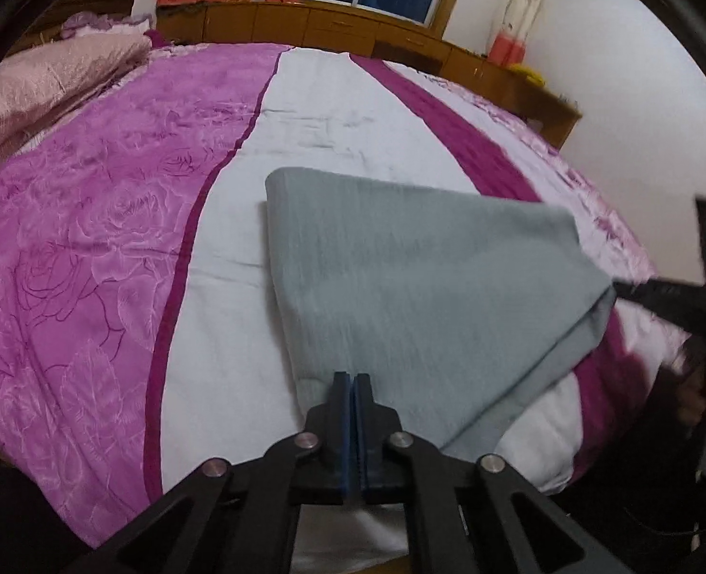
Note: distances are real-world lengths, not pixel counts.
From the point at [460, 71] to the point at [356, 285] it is 248.1 cm.
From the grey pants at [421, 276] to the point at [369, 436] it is 12.6 cm.
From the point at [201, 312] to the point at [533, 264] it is 25.8 cm.
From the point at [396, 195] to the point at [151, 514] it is 24.8 cm.
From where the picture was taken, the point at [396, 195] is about 23.5 cm away.
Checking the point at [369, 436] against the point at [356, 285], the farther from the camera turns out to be the point at [356, 285].
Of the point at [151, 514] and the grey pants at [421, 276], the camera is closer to the point at [151, 514].
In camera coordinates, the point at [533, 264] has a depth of 22.6 cm.
